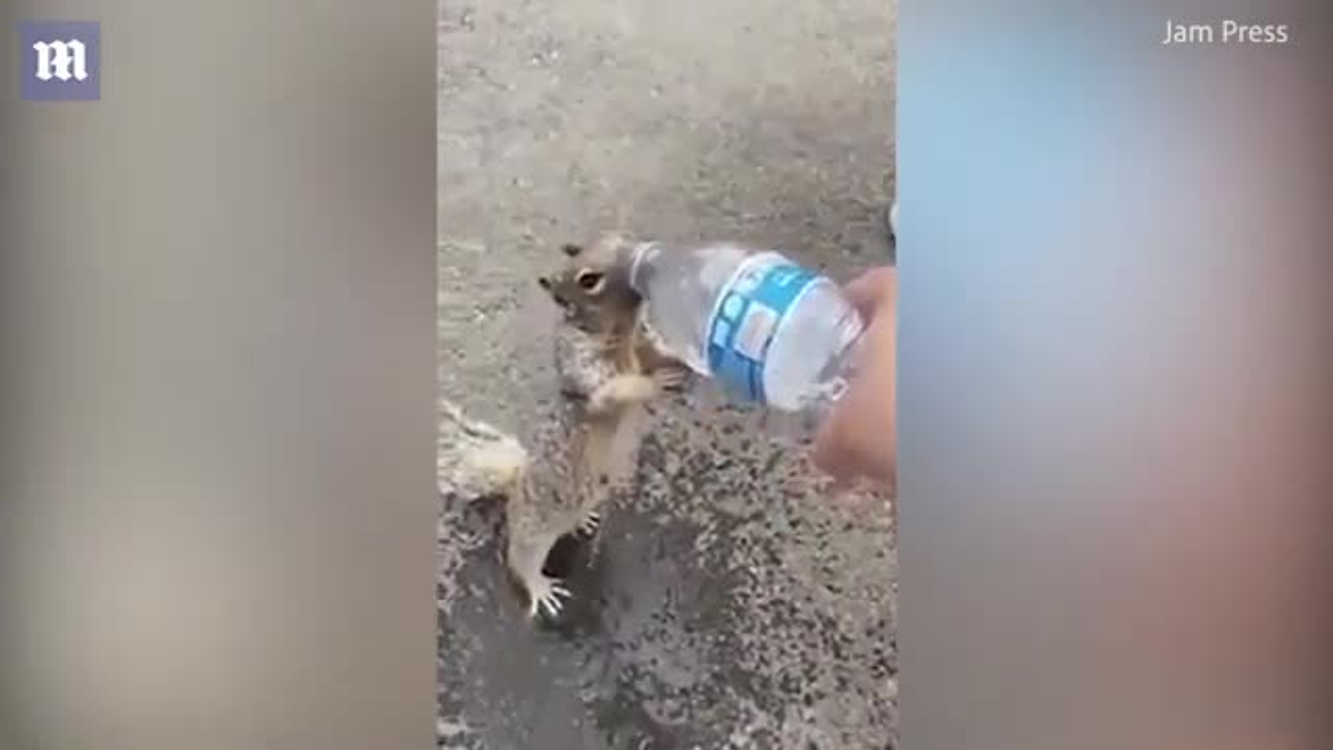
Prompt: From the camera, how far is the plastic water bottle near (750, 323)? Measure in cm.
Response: The distance from the camera to the plastic water bottle near (750, 323) is 134.8 cm.

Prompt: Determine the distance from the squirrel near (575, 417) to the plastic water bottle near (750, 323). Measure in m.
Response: distance from the squirrel near (575, 417) to the plastic water bottle near (750, 323) is roughly 0.120 m

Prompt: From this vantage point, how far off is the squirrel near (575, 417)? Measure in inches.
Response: In camera coordinates, the squirrel near (575, 417) has a depth of 53.5 in.

